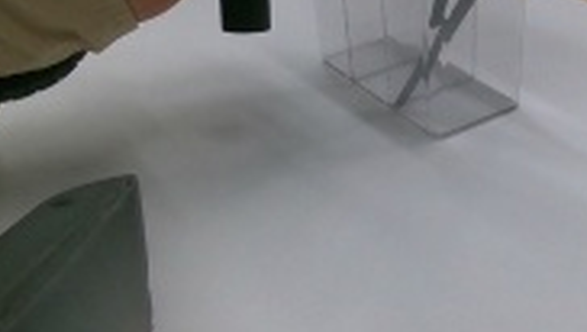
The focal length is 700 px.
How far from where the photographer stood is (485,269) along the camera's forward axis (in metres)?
0.27

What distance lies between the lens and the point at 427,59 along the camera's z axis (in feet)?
1.08

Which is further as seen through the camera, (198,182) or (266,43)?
(266,43)

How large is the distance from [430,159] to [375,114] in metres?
0.06

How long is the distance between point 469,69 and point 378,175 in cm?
7.0

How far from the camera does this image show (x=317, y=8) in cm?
41.7

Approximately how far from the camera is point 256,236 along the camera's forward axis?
0.30 meters

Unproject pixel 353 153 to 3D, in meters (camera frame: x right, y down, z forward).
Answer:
(0.031, -0.006, 0.351)

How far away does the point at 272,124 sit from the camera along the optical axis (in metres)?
0.39

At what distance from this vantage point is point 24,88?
0.33 metres

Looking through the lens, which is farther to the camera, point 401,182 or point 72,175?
point 72,175

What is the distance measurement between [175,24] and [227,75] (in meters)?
0.11

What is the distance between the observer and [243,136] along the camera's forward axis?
1.239 ft

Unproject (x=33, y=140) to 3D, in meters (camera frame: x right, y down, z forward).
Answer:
(-0.141, -0.014, 0.407)

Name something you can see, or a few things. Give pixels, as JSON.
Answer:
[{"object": "clear plastic rectangular pen holder", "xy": [420, 20]}]

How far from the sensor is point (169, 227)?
1.047 ft

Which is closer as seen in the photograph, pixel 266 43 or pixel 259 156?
pixel 259 156
